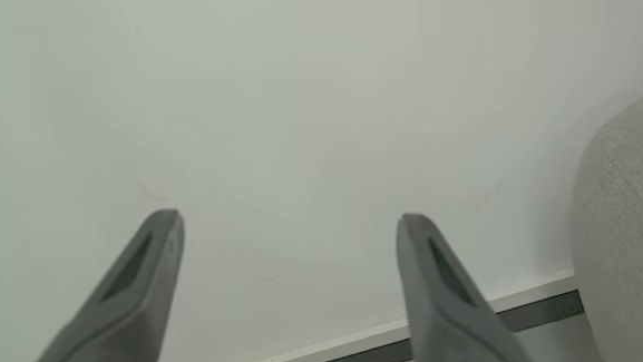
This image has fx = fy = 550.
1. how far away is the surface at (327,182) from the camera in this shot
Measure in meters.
0.636 meters
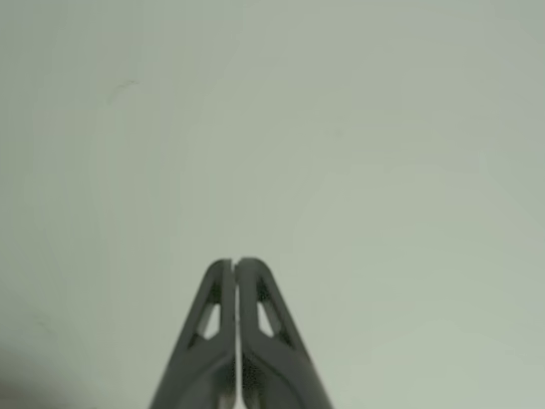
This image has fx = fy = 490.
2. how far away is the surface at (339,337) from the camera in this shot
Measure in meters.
0.734 meters
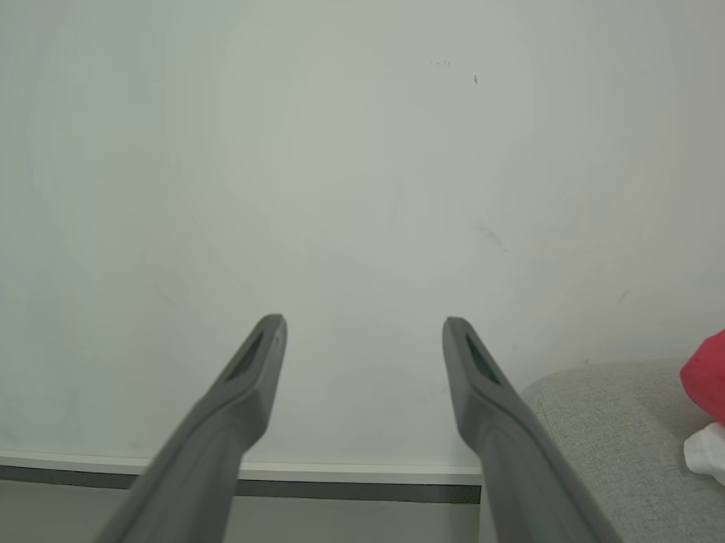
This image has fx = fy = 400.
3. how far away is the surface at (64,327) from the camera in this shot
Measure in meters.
0.584 meters
